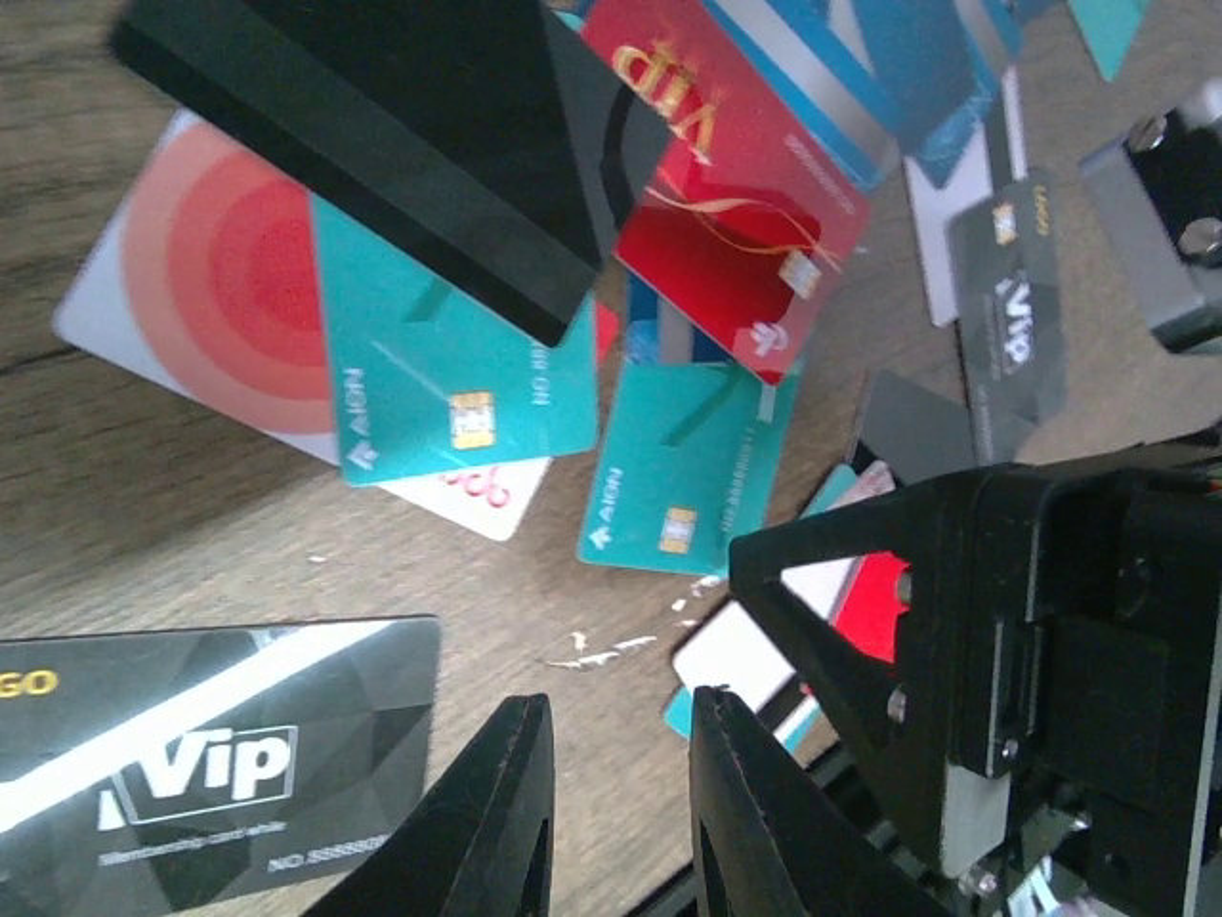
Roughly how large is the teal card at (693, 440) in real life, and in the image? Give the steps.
True size ≈ 5.1 cm
Edges: (662, 570), (712, 366)
Size in pixels = √((712 − 662)² + (570 − 366)²) = 210 px
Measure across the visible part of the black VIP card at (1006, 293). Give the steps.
True size ≈ 8.6 cm
Edges: (998, 193), (1020, 446)
Size in pixels = √((1020 − 998)² + (446 − 193)²) = 254 px
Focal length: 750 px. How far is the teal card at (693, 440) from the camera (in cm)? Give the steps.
Depth = focal length × true size / size in pixels = 750 × 5.1 / 210 = 18.2 cm
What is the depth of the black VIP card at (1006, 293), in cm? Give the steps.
Depth = focal length × true size / size in pixels = 750 × 8.6 / 254 = 25.4 cm
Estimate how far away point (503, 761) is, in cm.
7.3
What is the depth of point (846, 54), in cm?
18.0
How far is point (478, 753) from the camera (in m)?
0.074
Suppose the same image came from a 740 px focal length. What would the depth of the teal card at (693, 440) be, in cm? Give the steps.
Depth = focal length × true size / size in pixels = 740 × 5.1 / 210 = 18.0 cm
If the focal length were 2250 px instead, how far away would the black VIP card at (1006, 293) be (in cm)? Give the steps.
Depth = focal length × true size / size in pixels = 2250 × 8.6 / 254 = 76.2 cm
